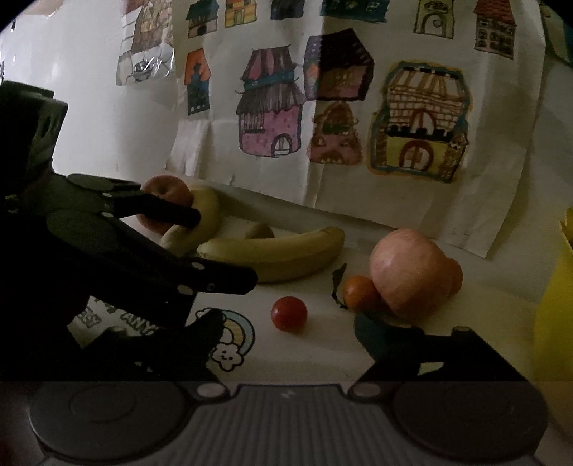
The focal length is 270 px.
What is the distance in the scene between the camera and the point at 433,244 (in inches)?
6.41

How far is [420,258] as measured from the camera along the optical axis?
0.157 m

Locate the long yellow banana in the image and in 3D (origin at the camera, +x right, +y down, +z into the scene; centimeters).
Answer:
(275,252), at (-1.0, 0.2, 21.1)

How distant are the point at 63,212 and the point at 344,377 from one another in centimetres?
18.9

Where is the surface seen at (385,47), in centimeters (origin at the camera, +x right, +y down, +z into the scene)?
(7.8, -16.1, 15.4)

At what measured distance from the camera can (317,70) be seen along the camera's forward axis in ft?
0.606

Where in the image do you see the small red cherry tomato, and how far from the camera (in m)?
(289, 313), 0.172 m

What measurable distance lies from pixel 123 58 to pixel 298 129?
32.1cm

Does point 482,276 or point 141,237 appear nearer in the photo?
point 141,237

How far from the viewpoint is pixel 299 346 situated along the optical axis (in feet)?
0.559

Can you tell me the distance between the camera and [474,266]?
0.213m

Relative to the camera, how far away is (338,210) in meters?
0.246

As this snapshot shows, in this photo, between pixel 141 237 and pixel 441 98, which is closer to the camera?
pixel 141 237

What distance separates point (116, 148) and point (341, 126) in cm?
40.3

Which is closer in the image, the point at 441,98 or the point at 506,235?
the point at 441,98

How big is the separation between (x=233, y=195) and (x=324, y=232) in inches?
4.83

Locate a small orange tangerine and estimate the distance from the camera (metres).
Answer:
[359,292], 0.181 metres

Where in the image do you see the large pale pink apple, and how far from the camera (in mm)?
(408,274), 158 mm

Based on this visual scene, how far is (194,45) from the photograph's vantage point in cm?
21.9

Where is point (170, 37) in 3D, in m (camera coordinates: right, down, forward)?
(-0.147, -0.264, 0.225)

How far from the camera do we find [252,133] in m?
0.249
